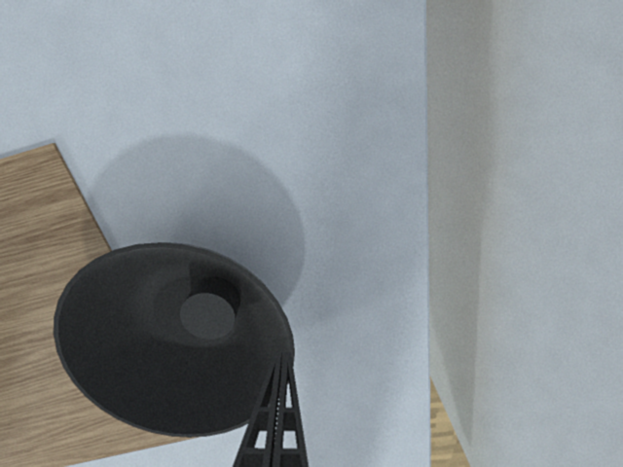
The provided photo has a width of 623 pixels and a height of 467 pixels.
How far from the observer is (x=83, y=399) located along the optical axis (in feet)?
0.965

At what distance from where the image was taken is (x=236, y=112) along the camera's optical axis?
0.216 meters

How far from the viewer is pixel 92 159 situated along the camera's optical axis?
22.6 cm

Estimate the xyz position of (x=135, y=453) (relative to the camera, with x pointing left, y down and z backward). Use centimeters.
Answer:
(16.2, 20.3, -32.2)

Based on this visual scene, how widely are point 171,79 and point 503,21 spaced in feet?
0.653

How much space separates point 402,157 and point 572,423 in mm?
177

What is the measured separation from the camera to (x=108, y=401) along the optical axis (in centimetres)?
24.1

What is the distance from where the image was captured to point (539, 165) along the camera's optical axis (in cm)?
18.8

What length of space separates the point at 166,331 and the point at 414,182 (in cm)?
21.2

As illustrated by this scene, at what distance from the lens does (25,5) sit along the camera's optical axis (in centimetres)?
19.5

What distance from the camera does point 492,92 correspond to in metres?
0.227

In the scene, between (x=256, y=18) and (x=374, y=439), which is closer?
(x=256, y=18)

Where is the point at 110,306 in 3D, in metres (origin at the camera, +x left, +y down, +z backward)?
(0.139, 0.051, -0.242)

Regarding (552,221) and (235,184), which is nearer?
(552,221)

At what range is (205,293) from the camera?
0.745 ft

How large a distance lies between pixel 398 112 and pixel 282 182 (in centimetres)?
8.6

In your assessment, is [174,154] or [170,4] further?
[174,154]
